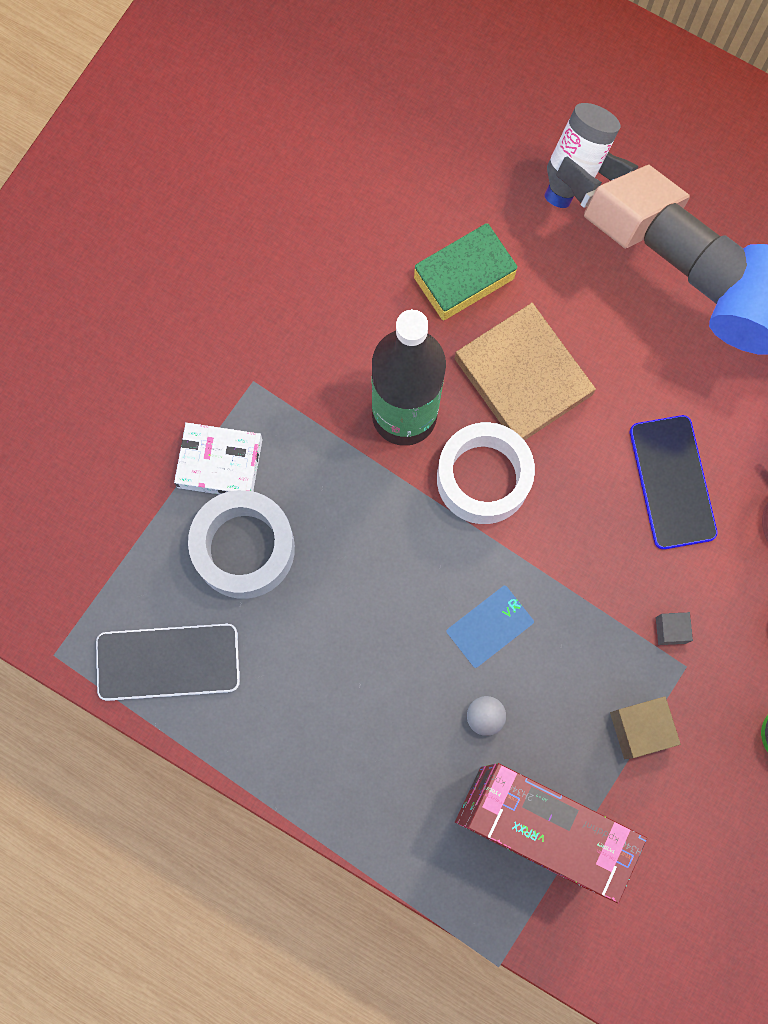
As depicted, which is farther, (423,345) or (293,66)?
(293,66)

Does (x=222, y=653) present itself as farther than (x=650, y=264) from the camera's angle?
No

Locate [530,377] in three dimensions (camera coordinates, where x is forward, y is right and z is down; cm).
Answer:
(151.7, 16.8, -15.4)

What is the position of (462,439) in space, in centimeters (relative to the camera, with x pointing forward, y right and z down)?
(147.9, 8.8, -8.1)

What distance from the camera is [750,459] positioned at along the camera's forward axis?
5.010 feet

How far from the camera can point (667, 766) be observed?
4.772 feet

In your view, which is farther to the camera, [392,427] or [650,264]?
[650,264]

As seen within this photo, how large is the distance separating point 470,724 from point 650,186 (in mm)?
602

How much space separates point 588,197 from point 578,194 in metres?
0.025

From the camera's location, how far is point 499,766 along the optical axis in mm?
1244

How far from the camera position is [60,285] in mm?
1563

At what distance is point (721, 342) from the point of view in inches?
61.26

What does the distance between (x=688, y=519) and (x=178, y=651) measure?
59.3cm

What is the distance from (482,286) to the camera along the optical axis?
1529 mm

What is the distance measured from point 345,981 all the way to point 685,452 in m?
1.098

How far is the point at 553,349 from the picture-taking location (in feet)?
5.000

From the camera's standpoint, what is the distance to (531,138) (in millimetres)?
1607
